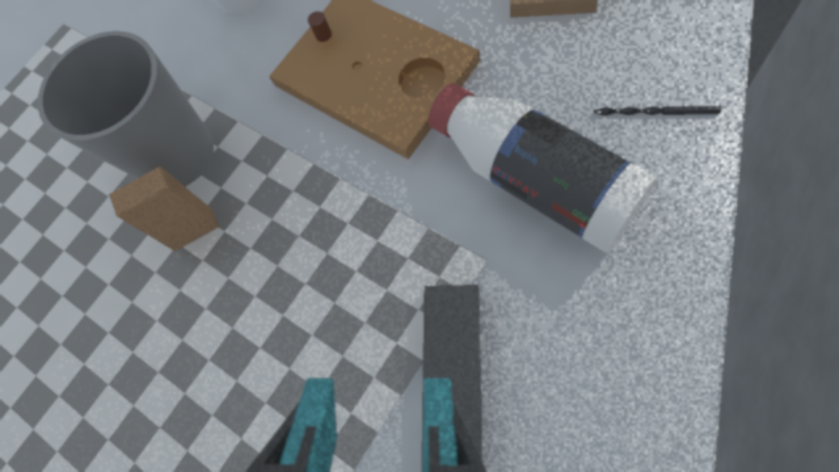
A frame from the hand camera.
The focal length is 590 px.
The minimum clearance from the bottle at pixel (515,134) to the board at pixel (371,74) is 0.8 centimetres.
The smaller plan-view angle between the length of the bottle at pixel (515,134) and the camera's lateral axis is 38 deg.
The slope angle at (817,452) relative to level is 90 deg.
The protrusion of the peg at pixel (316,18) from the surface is 1.7 centimetres.
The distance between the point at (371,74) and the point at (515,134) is 12.3 centimetres.
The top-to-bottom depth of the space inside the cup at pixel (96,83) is 7.9 centimetres.
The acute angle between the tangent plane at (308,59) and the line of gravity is 90 deg.
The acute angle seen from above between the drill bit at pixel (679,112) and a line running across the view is 5 deg.
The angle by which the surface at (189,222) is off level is 90 deg.
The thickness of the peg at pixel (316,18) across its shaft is 1.2 centimetres.
